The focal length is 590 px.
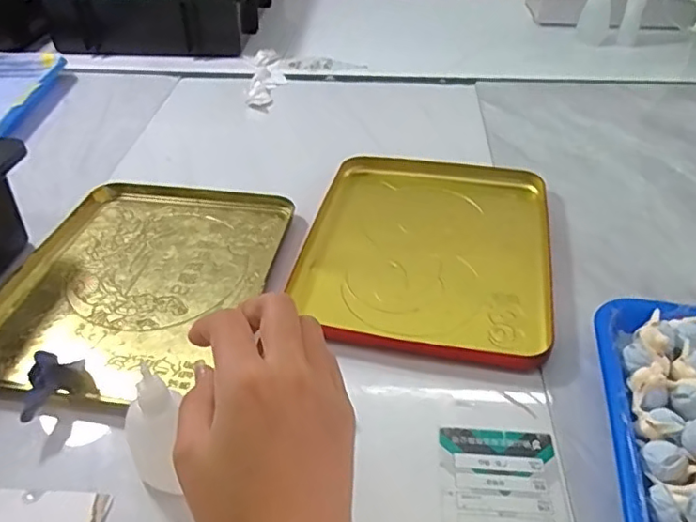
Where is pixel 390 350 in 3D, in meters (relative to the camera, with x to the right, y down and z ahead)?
(0.030, 0.063, 0.416)

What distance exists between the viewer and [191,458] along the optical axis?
245mm

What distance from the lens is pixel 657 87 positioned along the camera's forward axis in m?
0.788

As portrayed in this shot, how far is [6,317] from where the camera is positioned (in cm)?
45.5

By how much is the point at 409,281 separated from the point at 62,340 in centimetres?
27.2

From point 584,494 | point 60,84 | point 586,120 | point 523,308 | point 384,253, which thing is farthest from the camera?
point 60,84

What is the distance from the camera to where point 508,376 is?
0.404m

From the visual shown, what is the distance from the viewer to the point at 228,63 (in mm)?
832

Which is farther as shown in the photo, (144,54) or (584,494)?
(144,54)

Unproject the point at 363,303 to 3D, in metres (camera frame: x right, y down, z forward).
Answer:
(0.012, 0.034, 0.473)

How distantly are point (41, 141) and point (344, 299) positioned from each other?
45.3cm

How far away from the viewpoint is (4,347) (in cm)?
43.4

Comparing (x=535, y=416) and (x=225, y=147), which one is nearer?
(x=535, y=416)

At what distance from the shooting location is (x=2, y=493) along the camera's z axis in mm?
346

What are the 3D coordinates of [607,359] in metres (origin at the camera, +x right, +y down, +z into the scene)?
(0.166, 0.063, 0.382)

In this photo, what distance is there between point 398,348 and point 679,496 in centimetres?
18.4

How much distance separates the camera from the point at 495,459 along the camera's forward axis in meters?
0.362

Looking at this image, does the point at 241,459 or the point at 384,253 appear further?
the point at 384,253

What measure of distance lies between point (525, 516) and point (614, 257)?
0.261 meters

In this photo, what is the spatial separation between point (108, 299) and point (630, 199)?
488 millimetres

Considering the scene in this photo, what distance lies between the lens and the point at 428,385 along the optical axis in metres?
0.399

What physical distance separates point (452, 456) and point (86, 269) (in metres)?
0.338

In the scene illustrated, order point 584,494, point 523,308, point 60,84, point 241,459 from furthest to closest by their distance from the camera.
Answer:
point 60,84
point 523,308
point 584,494
point 241,459
